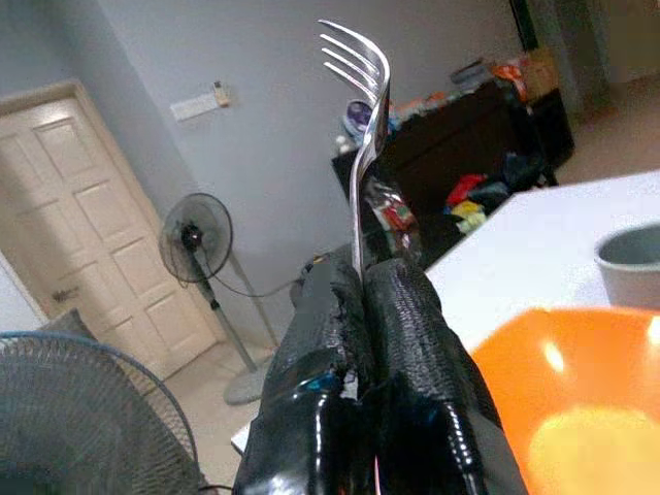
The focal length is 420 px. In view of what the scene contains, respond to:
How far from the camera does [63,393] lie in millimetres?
539

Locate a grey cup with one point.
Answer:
[629, 263]

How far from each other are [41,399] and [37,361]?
48 mm

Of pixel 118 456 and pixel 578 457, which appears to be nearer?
pixel 578 457

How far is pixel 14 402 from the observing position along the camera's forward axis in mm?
514

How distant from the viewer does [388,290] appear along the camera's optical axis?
0.252ft

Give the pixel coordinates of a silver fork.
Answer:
(380,117)

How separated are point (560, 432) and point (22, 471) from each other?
592mm

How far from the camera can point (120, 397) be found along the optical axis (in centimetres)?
57.1

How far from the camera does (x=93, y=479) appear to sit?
0.532 m

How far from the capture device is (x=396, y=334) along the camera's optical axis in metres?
0.067

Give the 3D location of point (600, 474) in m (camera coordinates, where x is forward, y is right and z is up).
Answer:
(0.254, 0.164, -0.139)

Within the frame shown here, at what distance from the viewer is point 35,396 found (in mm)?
524

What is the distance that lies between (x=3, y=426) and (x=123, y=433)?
0.439 feet

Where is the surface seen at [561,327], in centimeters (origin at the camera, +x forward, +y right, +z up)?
(31.8, 17.6, -6.2)

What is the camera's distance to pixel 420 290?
77mm

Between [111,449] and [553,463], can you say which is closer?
[553,463]

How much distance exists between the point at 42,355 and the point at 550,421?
0.580 meters
